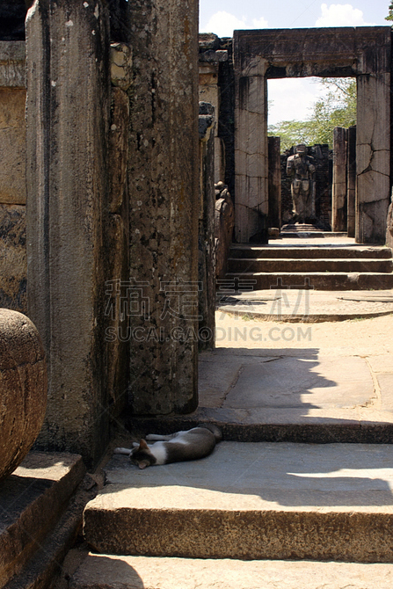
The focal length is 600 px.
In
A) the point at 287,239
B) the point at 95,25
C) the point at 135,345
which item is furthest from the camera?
the point at 287,239

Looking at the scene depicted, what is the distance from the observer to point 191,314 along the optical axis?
3.00m

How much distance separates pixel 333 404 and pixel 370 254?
685cm

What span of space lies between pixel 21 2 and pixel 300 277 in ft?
22.5

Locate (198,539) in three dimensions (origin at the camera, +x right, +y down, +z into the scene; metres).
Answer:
(0.01, 0.92, 2.20)

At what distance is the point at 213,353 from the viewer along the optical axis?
5.01 m

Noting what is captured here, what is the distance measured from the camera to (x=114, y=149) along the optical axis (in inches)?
110

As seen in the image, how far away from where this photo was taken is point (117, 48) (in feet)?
9.25

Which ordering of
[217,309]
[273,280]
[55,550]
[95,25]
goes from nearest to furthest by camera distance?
1. [55,550]
2. [95,25]
3. [217,309]
4. [273,280]

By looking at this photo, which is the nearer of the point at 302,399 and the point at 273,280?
the point at 302,399

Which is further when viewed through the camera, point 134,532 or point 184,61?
point 184,61

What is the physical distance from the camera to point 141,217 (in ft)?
9.72

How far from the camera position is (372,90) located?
11017 millimetres

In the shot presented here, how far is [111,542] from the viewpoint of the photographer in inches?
88.2

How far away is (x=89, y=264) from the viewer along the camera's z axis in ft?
8.47

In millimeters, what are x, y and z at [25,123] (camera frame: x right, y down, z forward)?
(-775, -773, 2737)

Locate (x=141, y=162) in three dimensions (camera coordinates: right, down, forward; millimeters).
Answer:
(-265, -643, 2926)

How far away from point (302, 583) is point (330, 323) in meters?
5.01

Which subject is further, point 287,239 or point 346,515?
point 287,239

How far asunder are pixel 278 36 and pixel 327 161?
12832mm

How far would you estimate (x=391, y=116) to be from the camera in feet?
37.1

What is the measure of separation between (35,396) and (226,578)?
0.92 metres

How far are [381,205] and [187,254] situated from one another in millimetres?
9103
